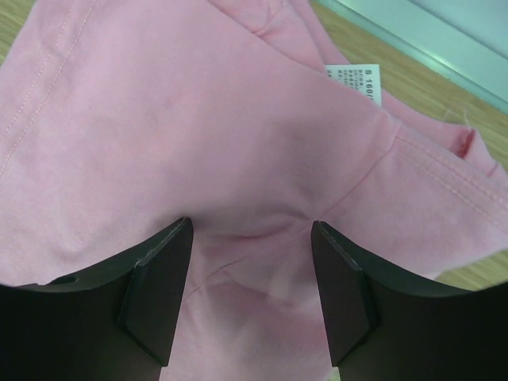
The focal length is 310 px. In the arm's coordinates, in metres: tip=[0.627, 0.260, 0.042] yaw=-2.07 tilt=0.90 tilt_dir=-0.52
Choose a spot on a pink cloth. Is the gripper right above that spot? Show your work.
Pink cloth: pixel (152, 113)
Where the gripper would land: (249, 226)
Offset right in the image ~ -0.050 m
Offset up in the image ~ 0.058 m
Image right, in the arm's axes = (cos(yaw), sin(yaw)) = (cos(-2.07), sin(-2.07)) = (-0.479, -0.878)
Image up, in the arm's axes = (-sin(yaw), cos(yaw)) = (0.878, -0.479)
Move = offset right * image right + offset up * image up = -0.050 * (-0.479, -0.878) + 0.058 * (0.878, -0.479) = (0.075, 0.016) m
Goal = tip + move = (0.627, 0.260) + (0.075, 0.016) = (0.702, 0.276) m
Distance to move = sqrt(0.075**2 + 0.016**2) = 0.077 m
Lined up (within 0.02 m)? 0.077 >= 0.02, so no
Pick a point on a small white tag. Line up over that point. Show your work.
Small white tag: pixel (362, 78)
Where the gripper would land: (249, 226)
Offset right in the image ~ 0.057 m
Offset up in the image ~ 0.075 m
Image right, in the arm's axes = (cos(yaw), sin(yaw)) = (cos(-2.07), sin(-2.07)) = (-0.479, -0.878)
Image up, in the arm's axes = (-sin(yaw), cos(yaw)) = (0.878, -0.479)
Move = offset right * image right + offset up * image up = 0.057 * (-0.479, -0.878) + 0.075 * (0.878, -0.479) = (0.039, -0.086) m
Goal = tip + move = (0.627, 0.260) + (0.039, -0.086) = (0.666, 0.174) m
Distance to move = sqrt(0.039**2 + (-0.086)**2) = 0.094 m
Lined up before moving (within 0.02 m)? 0.094 >= 0.02, so no
